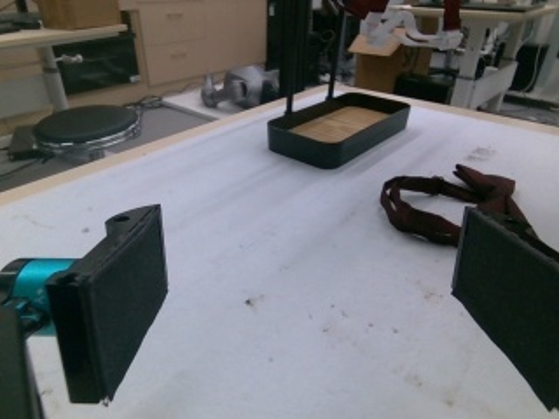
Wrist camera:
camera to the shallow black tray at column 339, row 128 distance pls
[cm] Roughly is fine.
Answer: 49 cm
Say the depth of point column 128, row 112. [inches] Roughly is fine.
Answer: 49 in
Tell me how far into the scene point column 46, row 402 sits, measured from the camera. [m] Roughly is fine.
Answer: 0.18 m
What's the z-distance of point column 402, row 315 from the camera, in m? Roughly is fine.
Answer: 0.23 m
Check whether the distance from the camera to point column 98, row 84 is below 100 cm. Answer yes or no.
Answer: no
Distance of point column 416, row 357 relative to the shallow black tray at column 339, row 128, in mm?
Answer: 336 mm
